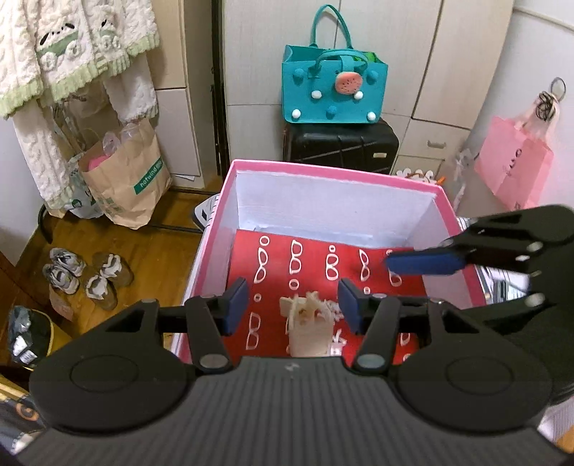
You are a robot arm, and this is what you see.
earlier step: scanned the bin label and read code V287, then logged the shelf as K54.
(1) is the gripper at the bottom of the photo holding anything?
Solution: it's hard to be sure, but there's a small cream-coloured item right between its two fingers.
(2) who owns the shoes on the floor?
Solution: the photo doesn't show who owns them, so i can't tell.
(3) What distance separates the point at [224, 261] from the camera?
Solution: Approx. 22.9 cm
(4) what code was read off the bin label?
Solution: the code read off the bin label was V287.
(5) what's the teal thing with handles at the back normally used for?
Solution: it's a bag, so it's normally used for carrying things around.
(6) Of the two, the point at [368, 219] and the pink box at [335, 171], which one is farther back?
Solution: The point at [368, 219]
